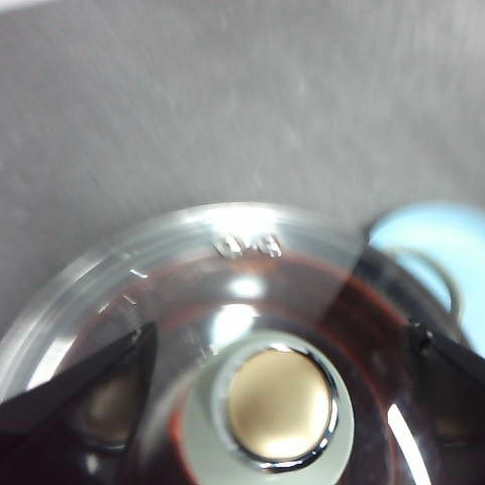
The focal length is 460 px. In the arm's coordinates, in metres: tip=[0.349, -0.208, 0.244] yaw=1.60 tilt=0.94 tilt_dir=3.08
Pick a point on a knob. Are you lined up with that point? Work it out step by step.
Knob: at (279, 405)
Where the gripper would land if it went straight down: (269, 375)
Offset right in the picture ≈ 0.004 m
Offset up in the picture ≈ -0.010 m
Picture right, in the arm's axes = (cos(yaw), sin(yaw)) = (cos(1.60), sin(1.60)) = (-0.029, 1.000)
Picture up, in the arm's axes = (-sin(yaw), cos(yaw)) = (-1.000, -0.029)
Move = offset right * picture right + offset up * picture up = 0.004 * (-0.029, 1.000) + (-0.010) * (-1.000, -0.029) = (0.010, 0.004) m
Target = tip + move = (0.349, -0.208) + (0.010, 0.004) = (0.359, -0.204) m
Length of the move = sqrt(0.010^2 + 0.004^2) = 0.011 m
Lined up (within 0.02 m)? 0.011 < 0.02, so yes
